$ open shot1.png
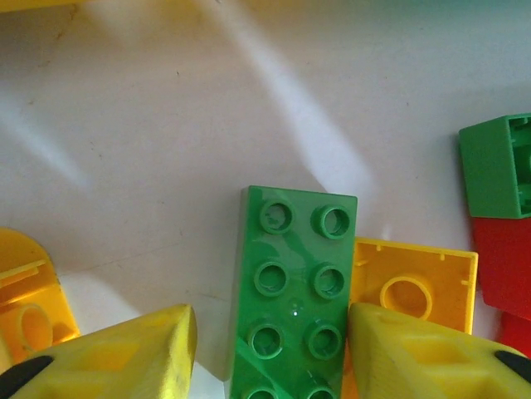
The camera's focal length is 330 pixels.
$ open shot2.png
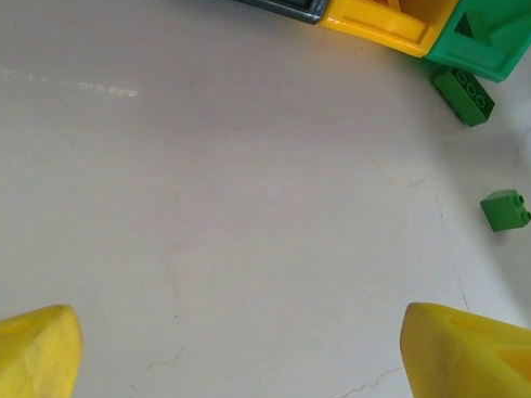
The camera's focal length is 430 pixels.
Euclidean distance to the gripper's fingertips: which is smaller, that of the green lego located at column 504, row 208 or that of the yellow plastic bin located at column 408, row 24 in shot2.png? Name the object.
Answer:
the yellow plastic bin
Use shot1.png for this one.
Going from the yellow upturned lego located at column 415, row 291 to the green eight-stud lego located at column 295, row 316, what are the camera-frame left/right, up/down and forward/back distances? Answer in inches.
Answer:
left: 1.3 inches / down: 0.2 inches / back: 0.1 inches
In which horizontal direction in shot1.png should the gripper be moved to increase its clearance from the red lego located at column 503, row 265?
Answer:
left
